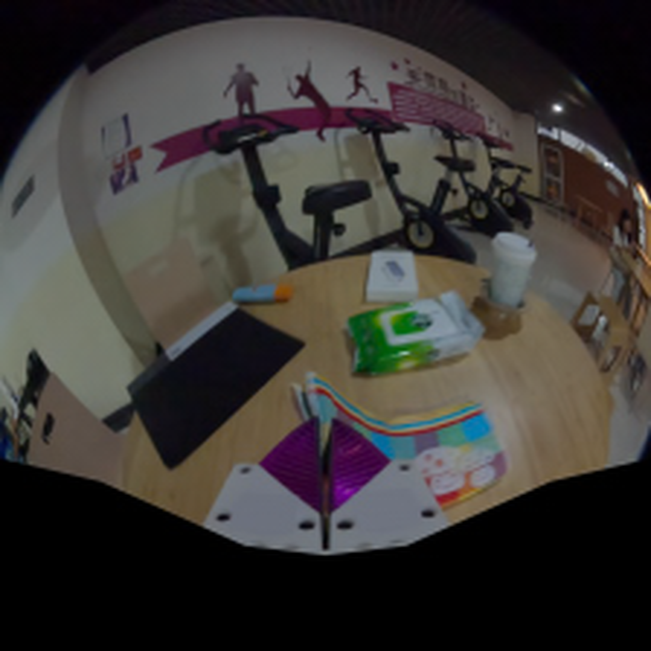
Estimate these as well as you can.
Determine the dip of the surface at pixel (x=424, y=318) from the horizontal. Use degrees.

approximately 4°

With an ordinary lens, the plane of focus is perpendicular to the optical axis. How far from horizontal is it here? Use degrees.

approximately 51°

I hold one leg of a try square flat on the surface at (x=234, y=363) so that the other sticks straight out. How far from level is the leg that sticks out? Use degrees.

approximately 87°

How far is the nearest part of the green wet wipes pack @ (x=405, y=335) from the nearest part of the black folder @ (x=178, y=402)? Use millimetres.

approximately 82 millimeters

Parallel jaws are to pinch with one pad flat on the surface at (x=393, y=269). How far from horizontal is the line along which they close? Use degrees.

approximately 87°

